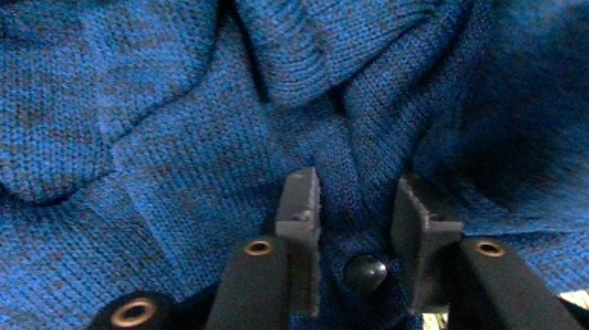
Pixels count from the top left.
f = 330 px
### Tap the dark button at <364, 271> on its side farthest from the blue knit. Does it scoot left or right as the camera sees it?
Left.

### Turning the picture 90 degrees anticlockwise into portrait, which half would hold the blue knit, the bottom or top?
Bottom.

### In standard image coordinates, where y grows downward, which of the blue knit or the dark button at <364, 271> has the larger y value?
The dark button.

